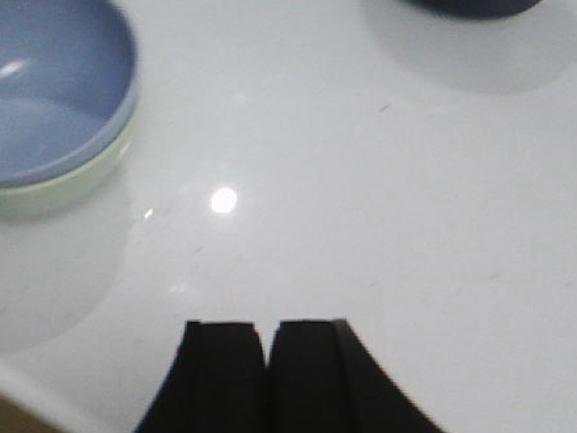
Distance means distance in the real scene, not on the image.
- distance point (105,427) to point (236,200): 5.9 in
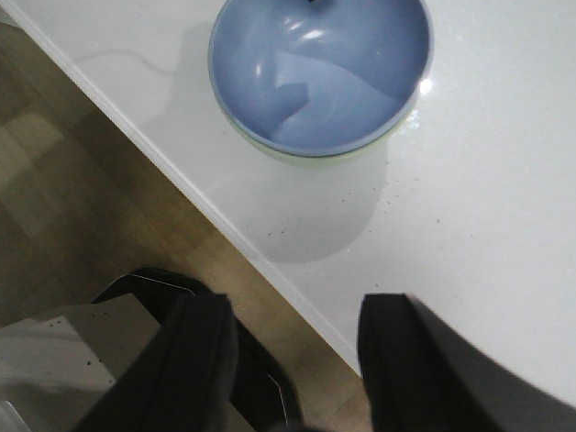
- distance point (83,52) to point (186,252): 33.8 in
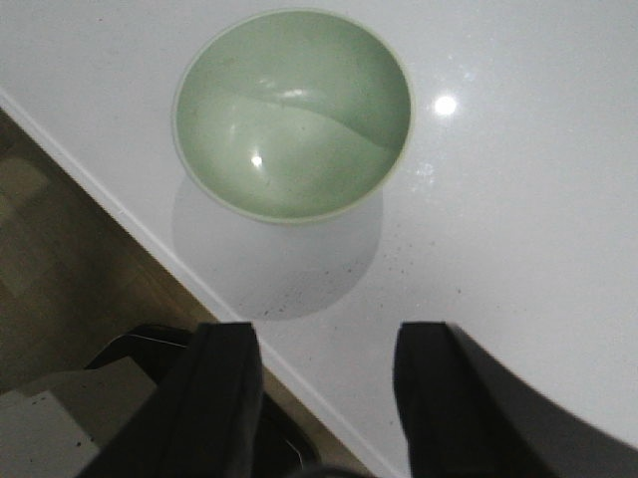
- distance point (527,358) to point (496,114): 6.2 in
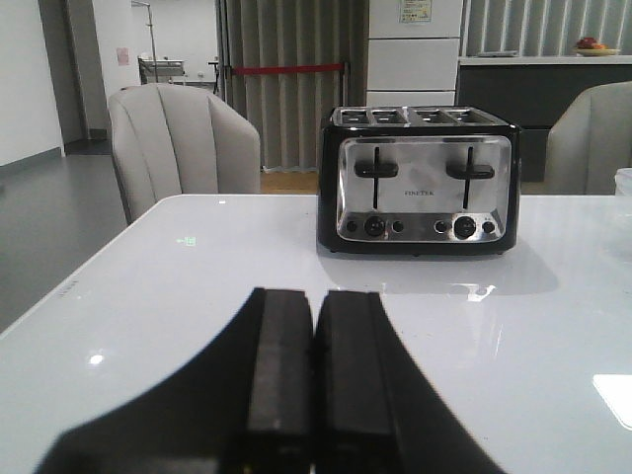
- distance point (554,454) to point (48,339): 17.7 in
